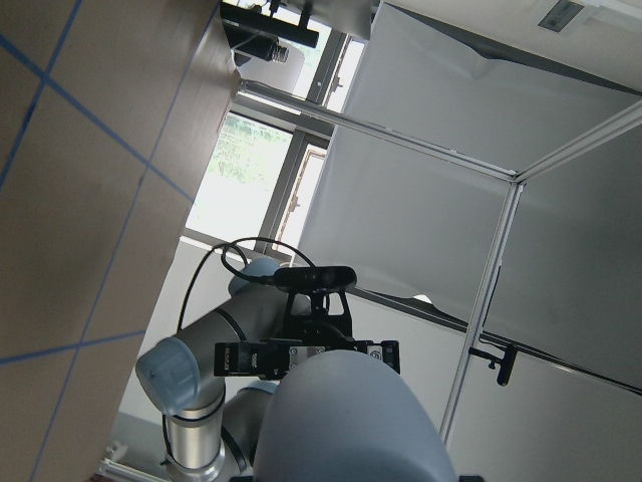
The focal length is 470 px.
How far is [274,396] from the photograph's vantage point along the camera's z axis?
0.617ft

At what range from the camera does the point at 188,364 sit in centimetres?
50.4

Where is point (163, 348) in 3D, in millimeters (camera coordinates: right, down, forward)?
(-183, 123, 540)

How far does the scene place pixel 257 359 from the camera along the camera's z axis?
0.406 meters

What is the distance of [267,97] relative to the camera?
1508 millimetres

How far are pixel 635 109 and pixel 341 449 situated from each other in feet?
3.517

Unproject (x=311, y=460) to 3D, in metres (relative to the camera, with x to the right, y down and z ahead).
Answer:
(-0.003, 0.065, 0.140)

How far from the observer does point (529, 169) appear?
1427mm

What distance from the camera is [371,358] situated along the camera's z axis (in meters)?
0.199

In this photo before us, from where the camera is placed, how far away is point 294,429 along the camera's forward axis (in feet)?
0.509

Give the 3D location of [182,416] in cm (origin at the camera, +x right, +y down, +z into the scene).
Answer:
(-15.5, 19.3, 52.0)

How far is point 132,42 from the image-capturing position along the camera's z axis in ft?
2.499

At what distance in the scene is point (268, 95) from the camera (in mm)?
1505
